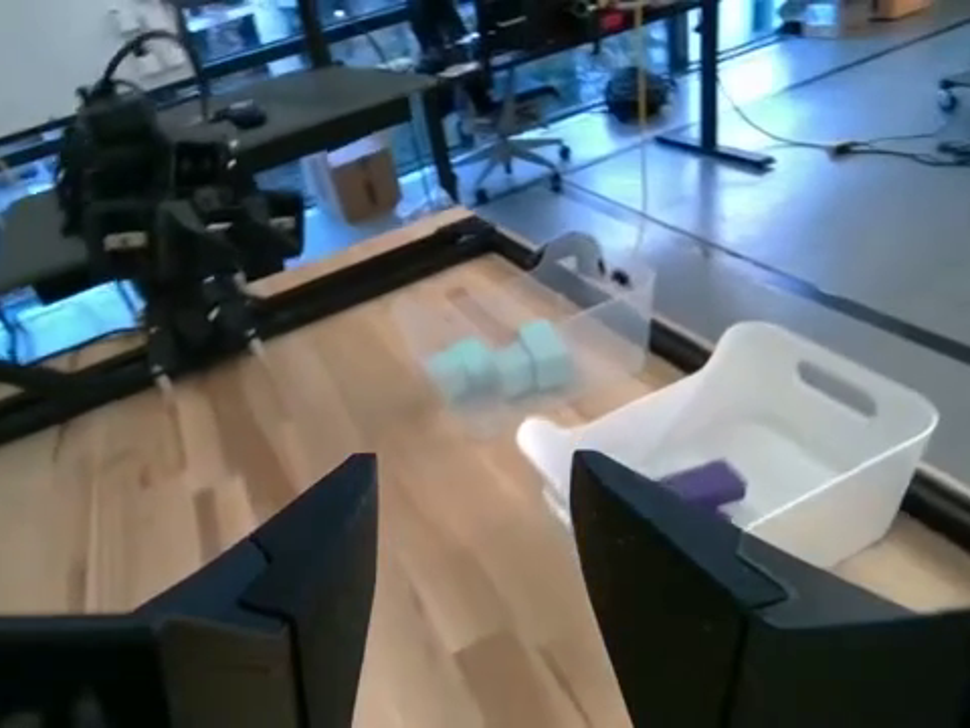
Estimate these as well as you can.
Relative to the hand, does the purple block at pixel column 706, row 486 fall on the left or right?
right
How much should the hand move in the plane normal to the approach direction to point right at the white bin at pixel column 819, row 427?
right 0.248m and down 0.130m
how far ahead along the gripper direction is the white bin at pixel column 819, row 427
0.285m
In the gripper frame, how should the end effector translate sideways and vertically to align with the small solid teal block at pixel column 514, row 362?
right 0.065m and down 0.130m
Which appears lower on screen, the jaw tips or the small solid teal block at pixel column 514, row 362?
the jaw tips
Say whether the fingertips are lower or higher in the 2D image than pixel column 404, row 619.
higher
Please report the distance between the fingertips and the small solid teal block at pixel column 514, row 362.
0.431m
